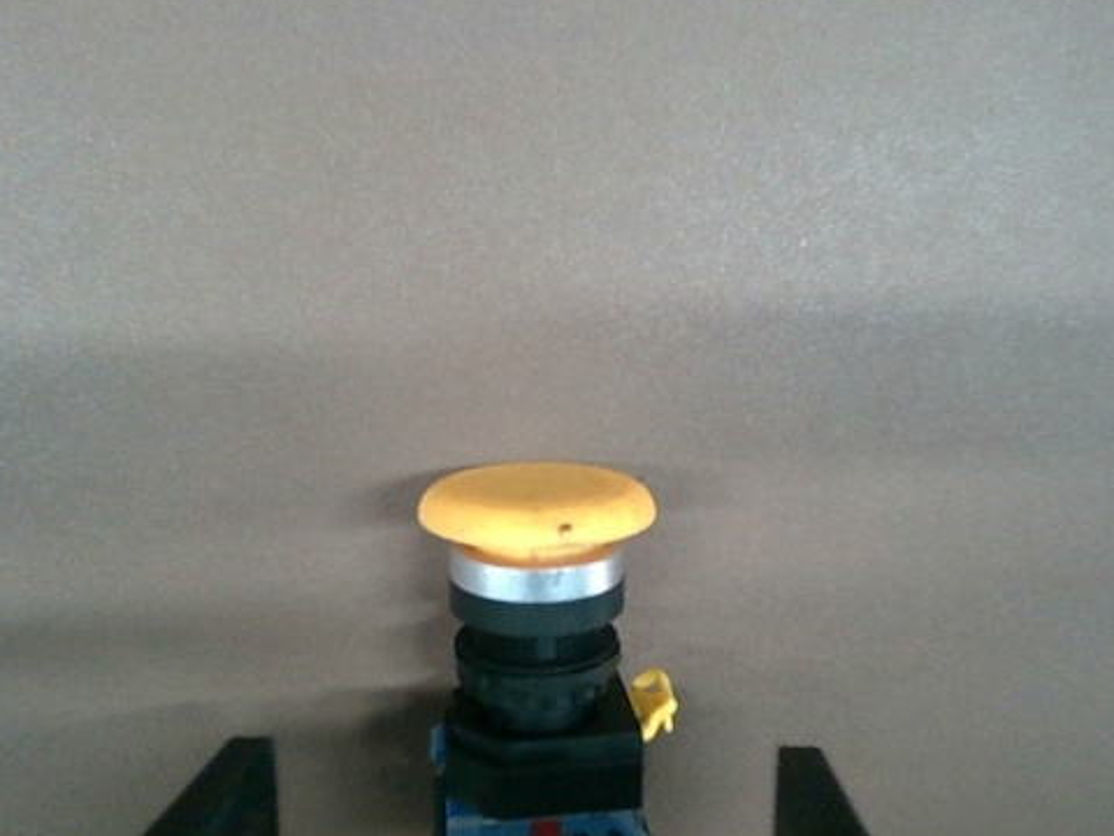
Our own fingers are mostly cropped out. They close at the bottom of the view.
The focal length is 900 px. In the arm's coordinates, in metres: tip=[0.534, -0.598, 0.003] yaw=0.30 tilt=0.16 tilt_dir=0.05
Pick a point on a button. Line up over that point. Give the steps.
Button: at (539, 683)
Spot straight below the gripper: (526, 800)
Gap right in the picture ≈ 0.002 m
Gap up in the picture ≈ 0.029 m
Picture right, in the arm's axes = (cos(yaw), sin(yaw)) = (cos(0.30), sin(0.30)) = (0.955, 0.296)
Picture up, in the arm's axes = (-sin(yaw), cos(yaw)) = (-0.296, 0.955)
Move = gap right × picture right + gap up × picture up = 0.002 × (0.955, 0.296) + 0.029 × (-0.296, 0.955) = (-0.007, 0.028) m
Target = tip + move = (0.534, -0.598) + (-0.007, 0.028) = (0.527, -0.570) m
Distance to move = √((-0.007)² + 0.028²) = 0.029 m
Lined up already (within 0.02 m)? 0.029 ≥ 0.02, so no
